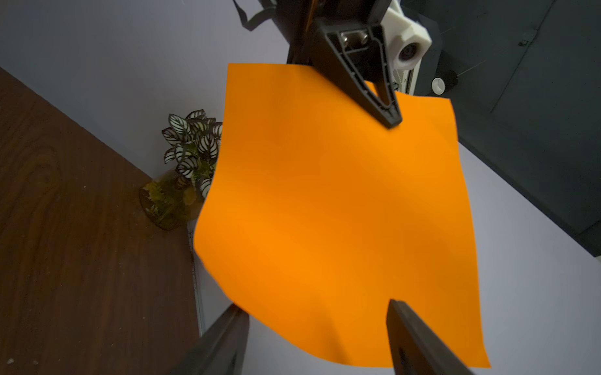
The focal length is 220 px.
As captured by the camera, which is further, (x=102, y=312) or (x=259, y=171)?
(x=102, y=312)

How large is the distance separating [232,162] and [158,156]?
67.3 cm

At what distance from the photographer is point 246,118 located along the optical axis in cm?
15.5

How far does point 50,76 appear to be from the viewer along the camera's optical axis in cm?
49.9

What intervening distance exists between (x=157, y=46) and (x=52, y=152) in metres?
0.314

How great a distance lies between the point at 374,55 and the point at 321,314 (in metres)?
0.187

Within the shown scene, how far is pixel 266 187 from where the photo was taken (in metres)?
0.146

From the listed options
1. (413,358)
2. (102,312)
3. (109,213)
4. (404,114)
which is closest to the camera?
(413,358)

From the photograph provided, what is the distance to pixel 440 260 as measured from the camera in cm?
14.3

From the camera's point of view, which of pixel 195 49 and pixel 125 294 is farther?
pixel 195 49

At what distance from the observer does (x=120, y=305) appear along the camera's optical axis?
0.456 meters

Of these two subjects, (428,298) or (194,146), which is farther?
(194,146)

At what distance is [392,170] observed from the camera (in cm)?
15.2

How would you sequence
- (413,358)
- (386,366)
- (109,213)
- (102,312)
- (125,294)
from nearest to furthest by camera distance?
(413,358) < (386,366) < (102,312) < (125,294) < (109,213)

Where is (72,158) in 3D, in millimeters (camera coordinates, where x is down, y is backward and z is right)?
(-62, -533, -531)

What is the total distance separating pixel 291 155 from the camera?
14.9 centimetres

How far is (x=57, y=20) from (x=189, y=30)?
23.7 cm

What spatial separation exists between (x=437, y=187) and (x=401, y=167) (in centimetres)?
2.9

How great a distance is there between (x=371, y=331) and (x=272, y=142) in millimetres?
125

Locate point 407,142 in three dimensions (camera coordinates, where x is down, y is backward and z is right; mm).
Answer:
(-31, -160, 80)

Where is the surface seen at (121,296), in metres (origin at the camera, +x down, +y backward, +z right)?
(0.212, -0.469, -0.373)

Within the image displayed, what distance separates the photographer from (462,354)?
0.127m

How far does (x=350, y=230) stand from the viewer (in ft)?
0.468
